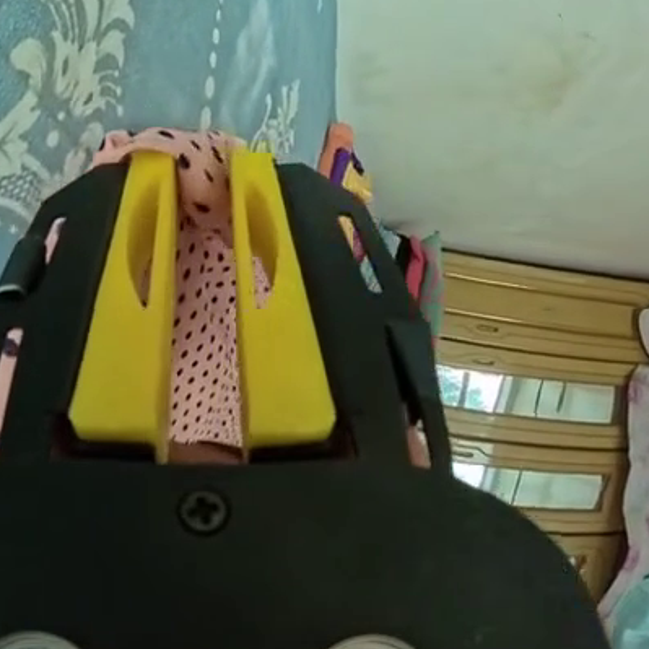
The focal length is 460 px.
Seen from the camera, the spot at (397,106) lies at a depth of 42 in.
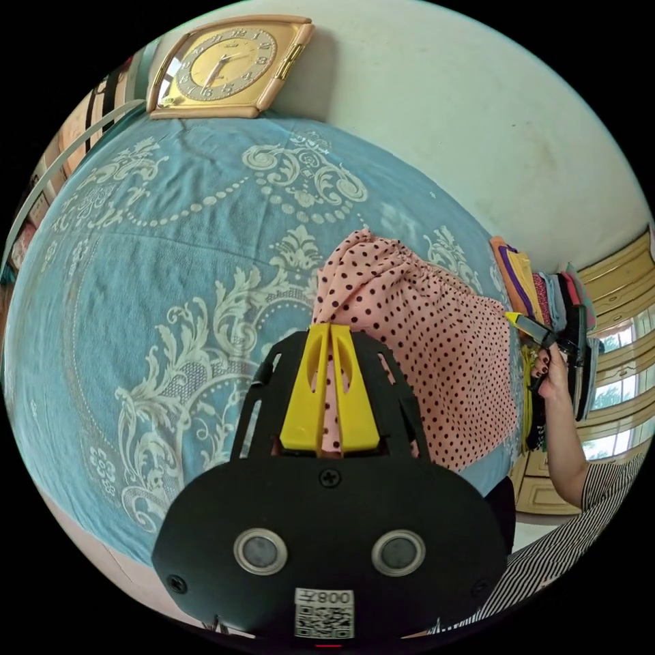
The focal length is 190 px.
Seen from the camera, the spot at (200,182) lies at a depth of 8 in.
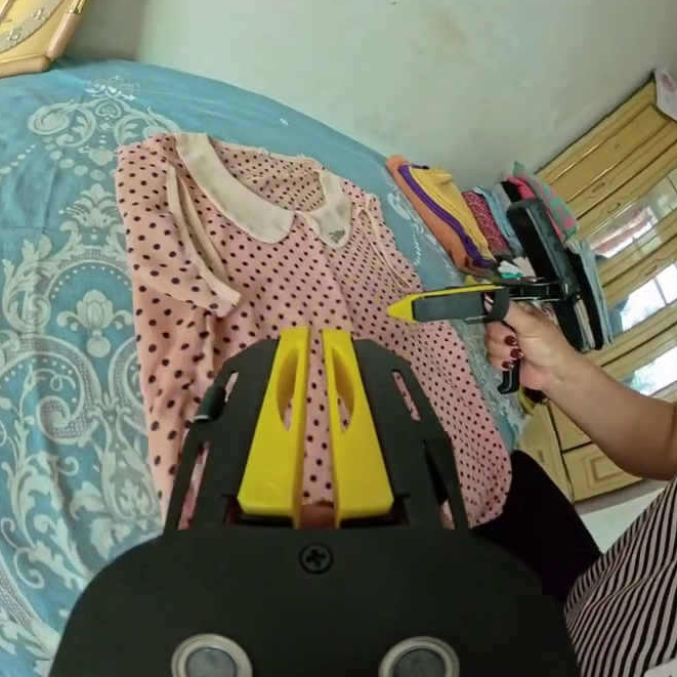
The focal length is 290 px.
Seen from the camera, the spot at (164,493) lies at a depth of 6 in.
